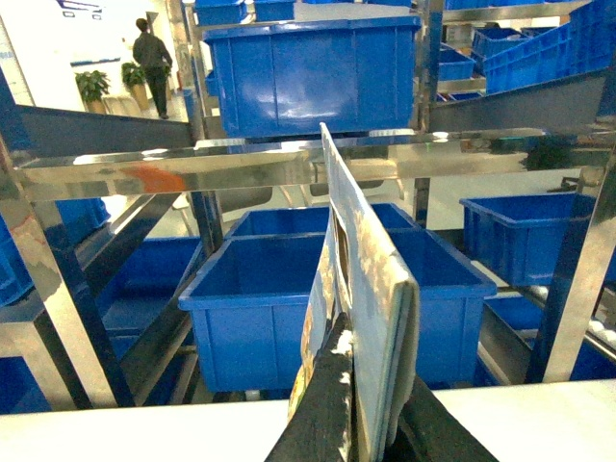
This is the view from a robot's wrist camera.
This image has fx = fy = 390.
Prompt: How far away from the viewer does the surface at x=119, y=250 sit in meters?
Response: 0.712

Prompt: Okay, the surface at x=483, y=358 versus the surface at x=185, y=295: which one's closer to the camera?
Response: surface at x=185, y=295

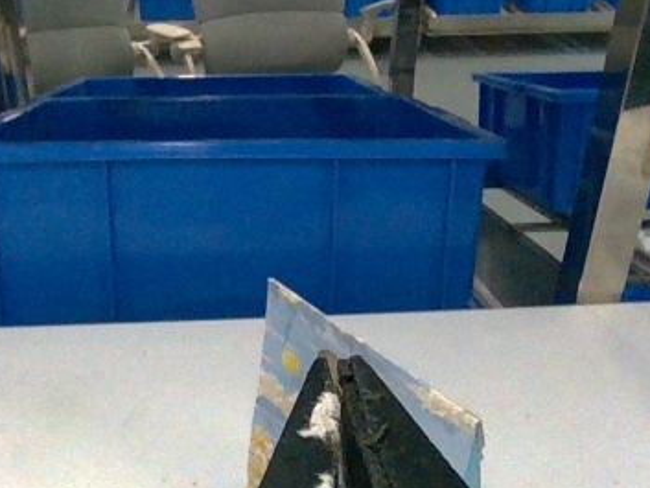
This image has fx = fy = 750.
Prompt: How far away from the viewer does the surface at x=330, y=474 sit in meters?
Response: 0.078

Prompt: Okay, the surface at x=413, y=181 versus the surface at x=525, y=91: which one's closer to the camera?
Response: surface at x=413, y=181

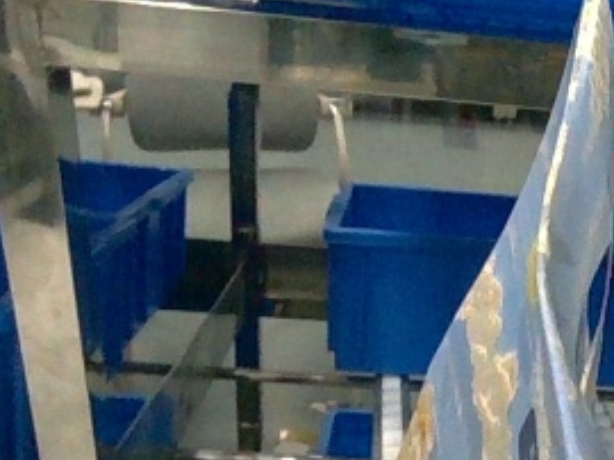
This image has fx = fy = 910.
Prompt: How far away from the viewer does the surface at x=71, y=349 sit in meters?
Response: 0.595

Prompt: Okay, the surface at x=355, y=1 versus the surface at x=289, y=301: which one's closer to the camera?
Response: surface at x=355, y=1

